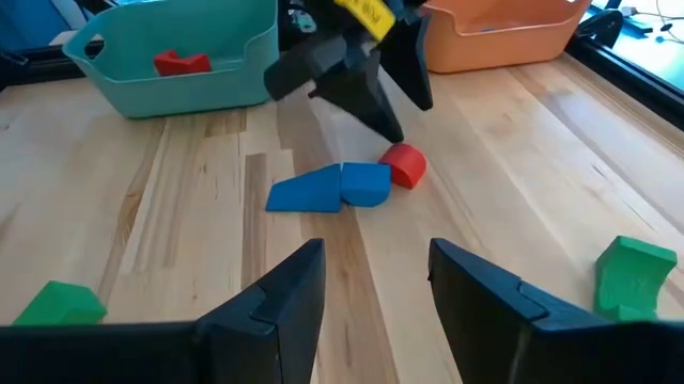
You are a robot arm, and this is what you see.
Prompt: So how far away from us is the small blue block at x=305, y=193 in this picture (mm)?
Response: I'd say 272 mm.

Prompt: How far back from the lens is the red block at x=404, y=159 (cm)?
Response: 28.3 cm, roughly.

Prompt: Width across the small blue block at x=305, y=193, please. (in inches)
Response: About 1.2 in, judging by the image.

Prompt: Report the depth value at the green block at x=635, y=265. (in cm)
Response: About 20.7 cm.

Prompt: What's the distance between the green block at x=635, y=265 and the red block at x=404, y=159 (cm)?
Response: ~16.4 cm

